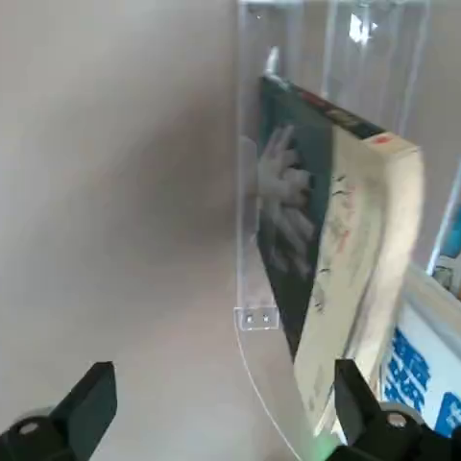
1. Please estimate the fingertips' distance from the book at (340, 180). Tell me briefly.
About 9.2 centimeters straight-line.
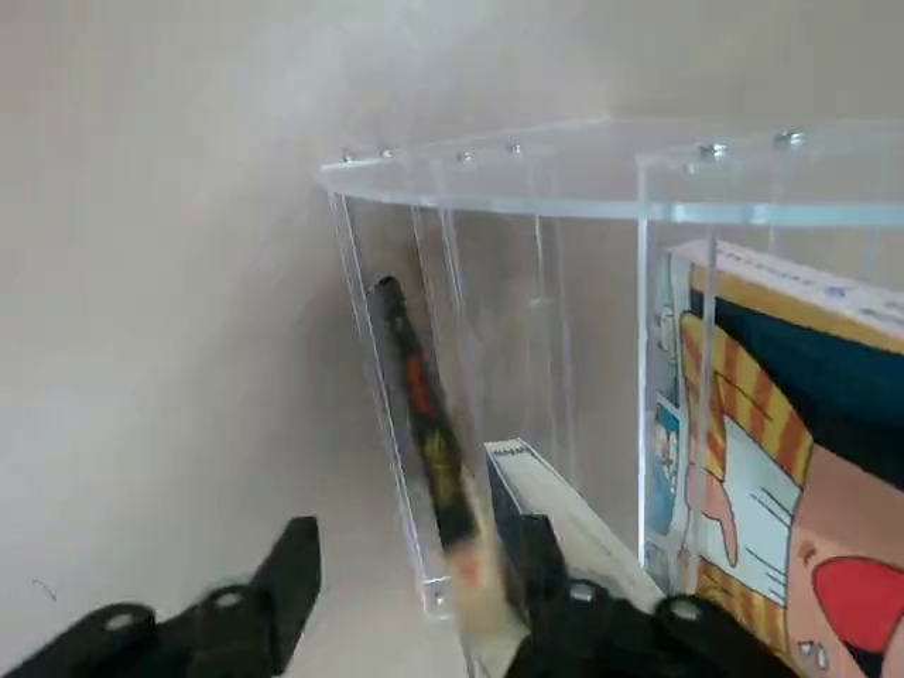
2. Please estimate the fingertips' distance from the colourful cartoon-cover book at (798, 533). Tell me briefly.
About 9.4 centimeters straight-line.
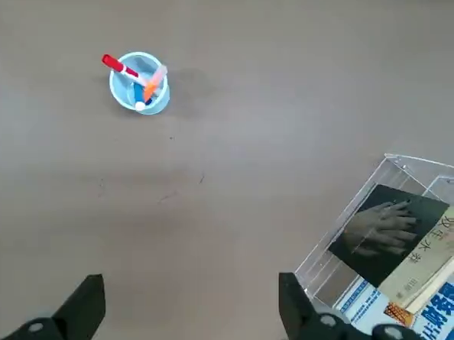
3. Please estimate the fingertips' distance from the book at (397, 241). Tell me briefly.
About 43.3 centimeters straight-line.
